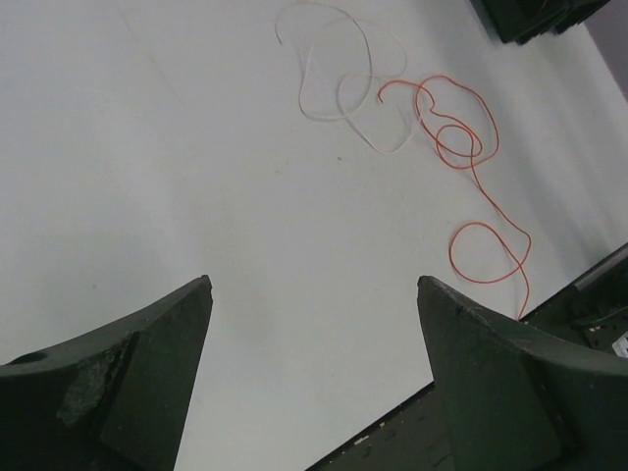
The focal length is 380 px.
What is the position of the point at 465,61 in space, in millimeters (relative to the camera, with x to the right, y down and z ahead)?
(196, -235, 504)

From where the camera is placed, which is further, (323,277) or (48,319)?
(323,277)

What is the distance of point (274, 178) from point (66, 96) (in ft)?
0.634

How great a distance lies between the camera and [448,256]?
42.4 centimetres

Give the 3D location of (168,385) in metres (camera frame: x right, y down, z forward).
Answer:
(-0.042, 0.041, 0.107)

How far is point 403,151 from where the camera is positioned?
1.431ft

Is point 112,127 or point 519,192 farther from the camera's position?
point 519,192

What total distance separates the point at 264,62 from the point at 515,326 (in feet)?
1.268

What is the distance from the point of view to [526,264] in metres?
0.459

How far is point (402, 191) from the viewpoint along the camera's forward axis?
1.389 ft

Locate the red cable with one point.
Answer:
(461, 147)

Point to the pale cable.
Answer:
(334,78)

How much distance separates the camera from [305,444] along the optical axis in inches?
13.02

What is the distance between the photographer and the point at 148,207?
0.332 m

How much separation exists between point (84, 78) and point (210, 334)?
9.98 inches

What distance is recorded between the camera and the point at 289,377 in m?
0.339

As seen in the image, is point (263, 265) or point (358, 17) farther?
point (358, 17)

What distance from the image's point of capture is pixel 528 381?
0.072 m

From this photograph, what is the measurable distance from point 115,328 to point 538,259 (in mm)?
492
